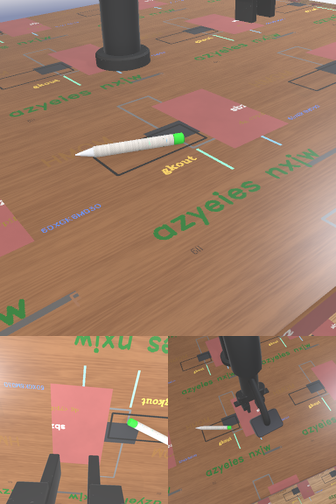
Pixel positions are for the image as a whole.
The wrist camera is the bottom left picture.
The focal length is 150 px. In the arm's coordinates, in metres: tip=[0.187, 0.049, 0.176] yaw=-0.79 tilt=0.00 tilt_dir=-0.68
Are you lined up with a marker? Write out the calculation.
Marker: pixel (155, 434)
Going straight down, the gripper lands at: (82, 399)
Gap right in the picture ≈ 0.115 m
Gap up in the picture ≈ -0.052 m
Picture right, in the arm's axes = (cos(yaw), sin(yaw)) = (cos(-0.79), sin(-0.79)) = (0.704, -0.710)
Picture up, in the arm's axes = (-sin(yaw), cos(yaw)) = (0.710, 0.704)
Move = gap right * picture right + gap up * picture up = 0.115 * (0.704, -0.710) + (-0.052) * (0.710, 0.704) = (0.044, -0.118) m
Goal = tip + move = (0.187, 0.049) + (0.044, -0.118) = (0.231, -0.069) m
Length of the move = sqrt(0.044^2 + (-0.118)^2) = 0.126 m
Lined up (within 0.02 m)? 0.126 >= 0.02, so no
